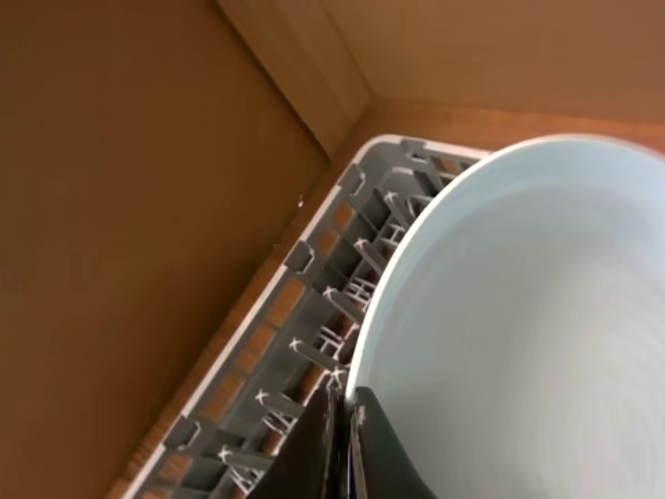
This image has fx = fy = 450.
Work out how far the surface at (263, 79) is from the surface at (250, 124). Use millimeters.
About 56 mm
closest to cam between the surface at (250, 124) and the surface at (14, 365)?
The surface at (14, 365)
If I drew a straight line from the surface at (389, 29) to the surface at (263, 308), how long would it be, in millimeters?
About 345 mm
